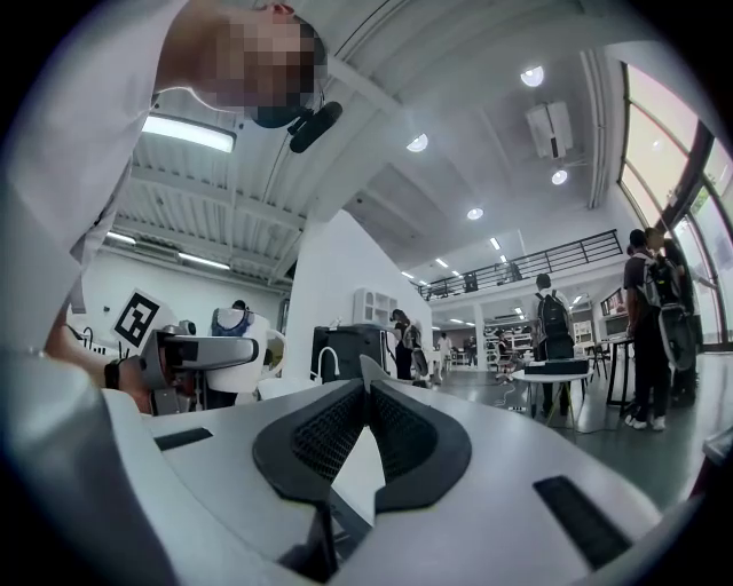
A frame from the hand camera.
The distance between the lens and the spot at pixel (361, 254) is 344 centimeters.
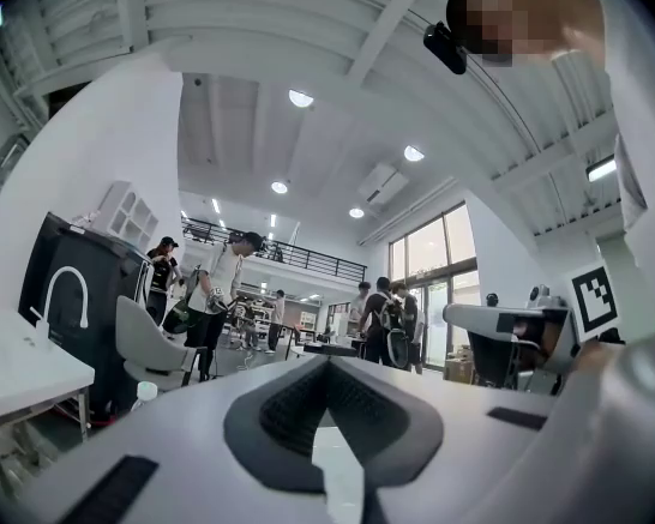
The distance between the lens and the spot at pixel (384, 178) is 499 centimeters.
